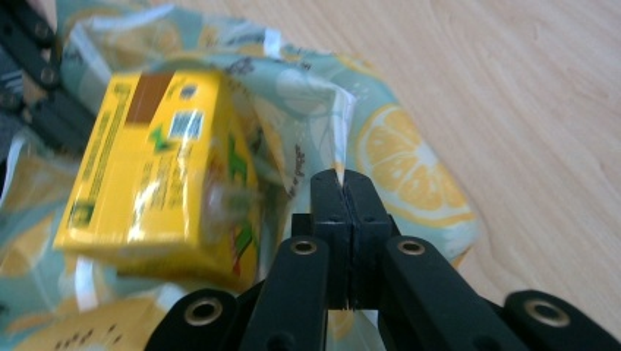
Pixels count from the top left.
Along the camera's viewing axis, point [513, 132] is 230 millimetres out.
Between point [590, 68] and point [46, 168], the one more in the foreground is point [46, 168].
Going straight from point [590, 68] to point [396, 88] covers 163 millimetres.
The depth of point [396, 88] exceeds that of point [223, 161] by 139 millimetres.
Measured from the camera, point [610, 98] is 244 millimetres away.
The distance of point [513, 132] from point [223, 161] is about 216 millimetres.
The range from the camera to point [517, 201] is 205 millimetres.
